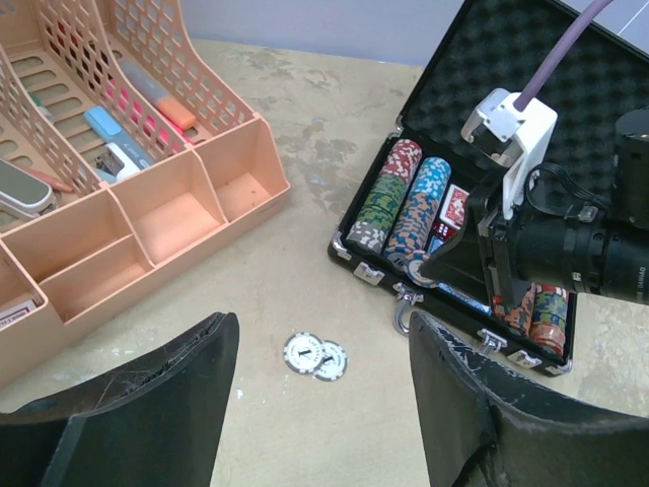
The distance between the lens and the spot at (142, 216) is 16 inches.
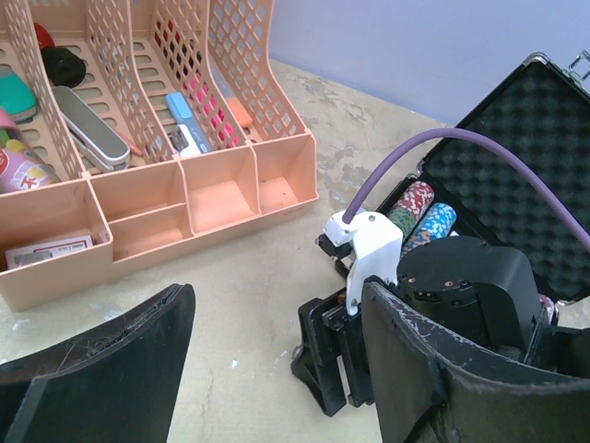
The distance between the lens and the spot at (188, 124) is 19 inches.
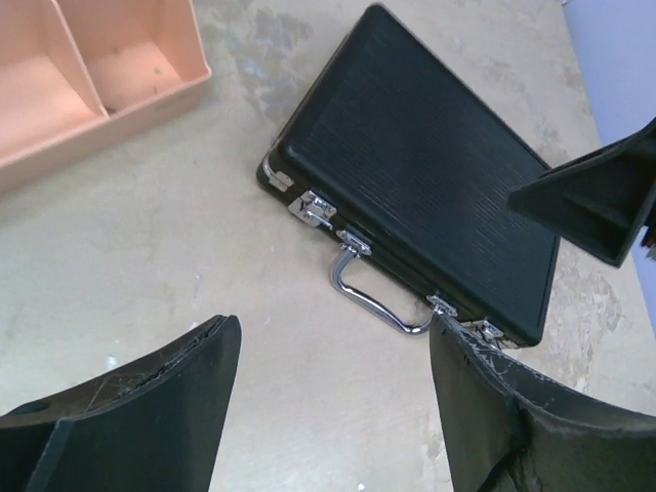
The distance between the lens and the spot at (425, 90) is 16 inches.
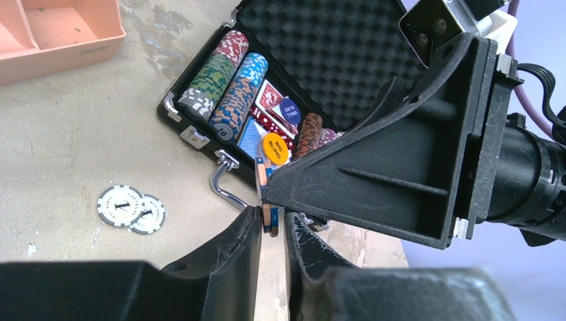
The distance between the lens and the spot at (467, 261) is 26 inches.
